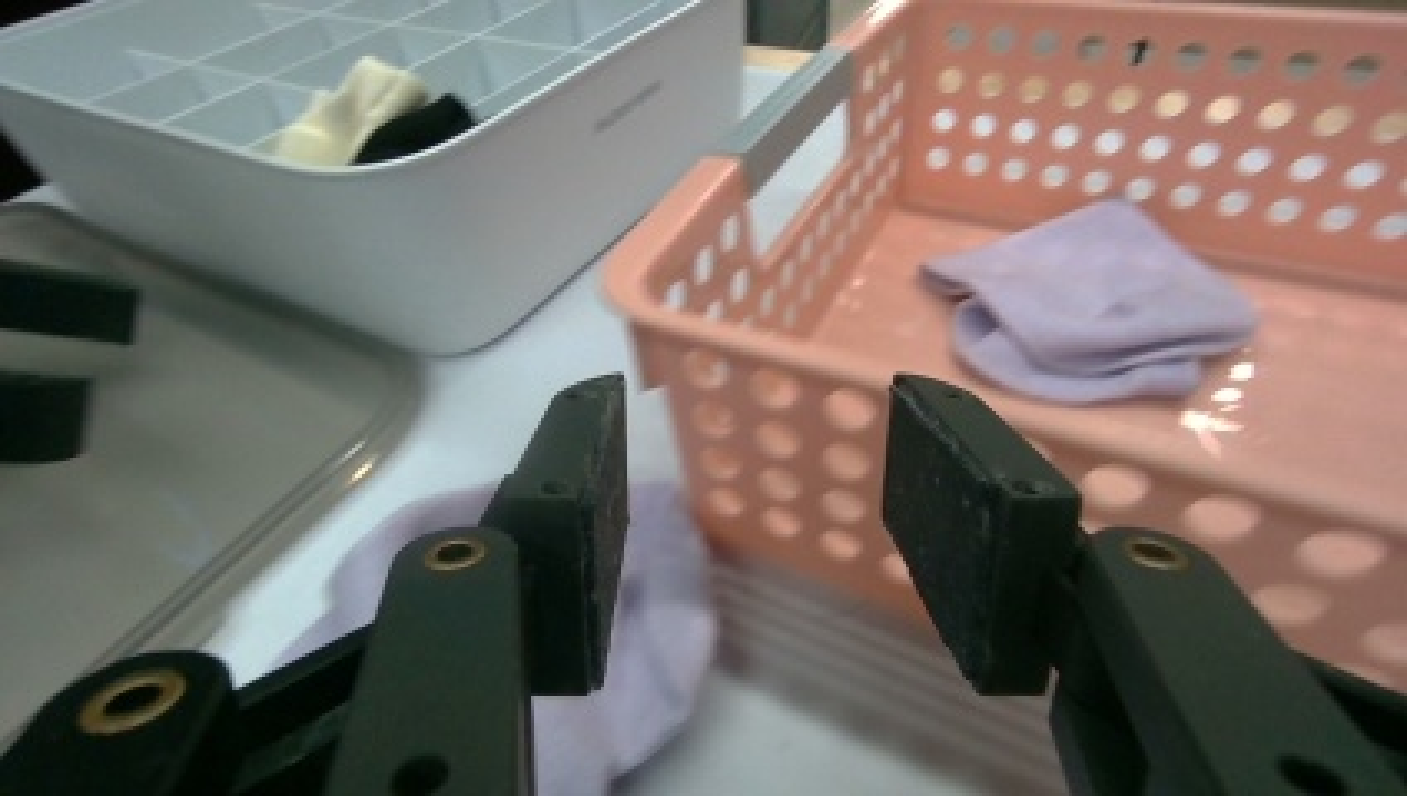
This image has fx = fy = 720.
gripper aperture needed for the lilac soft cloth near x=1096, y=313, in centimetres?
9.0 centimetres.

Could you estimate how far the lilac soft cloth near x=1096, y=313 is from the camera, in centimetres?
22.3 centimetres.

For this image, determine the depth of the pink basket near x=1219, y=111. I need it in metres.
0.240 metres.

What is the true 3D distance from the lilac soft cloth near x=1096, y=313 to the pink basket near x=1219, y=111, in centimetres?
8.9 centimetres.

